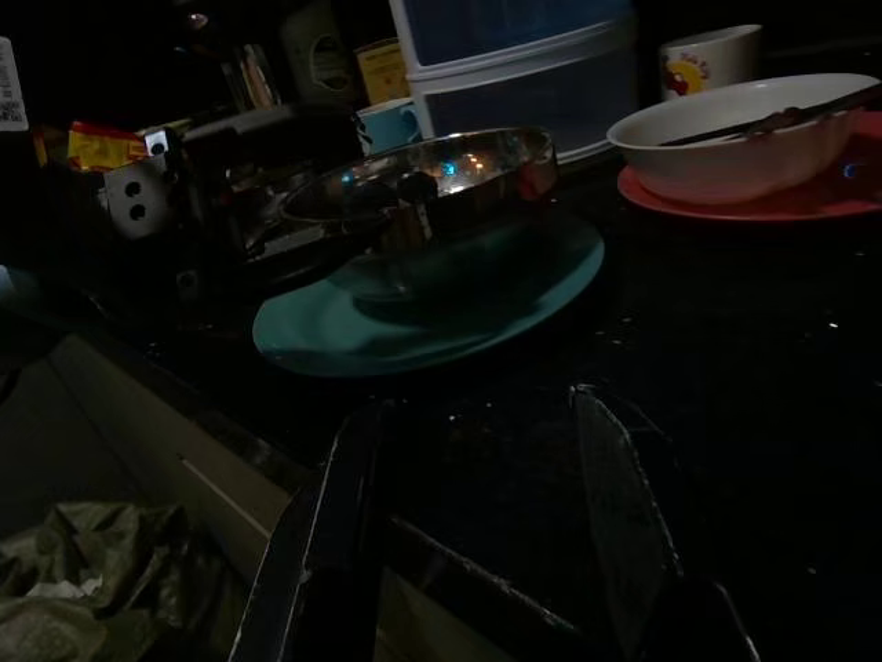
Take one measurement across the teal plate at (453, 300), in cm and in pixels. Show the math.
Physical span ≈ 18.5 cm
Edges: (266, 357), (602, 255)
Apparent span = sqrt((602 - 266)^2 + (357 - 255)^2) = 351 px
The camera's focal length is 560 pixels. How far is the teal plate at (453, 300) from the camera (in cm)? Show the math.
Depth = focal length * physical span / apparent span = 560 * 18.5 / 351 = 29.5 cm
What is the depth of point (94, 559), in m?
0.846
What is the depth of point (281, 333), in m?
0.321
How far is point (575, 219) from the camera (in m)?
0.349
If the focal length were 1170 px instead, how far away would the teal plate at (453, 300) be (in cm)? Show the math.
Depth = focal length * physical span / apparent span = 1170 * 18.5 / 351 = 61.7 cm
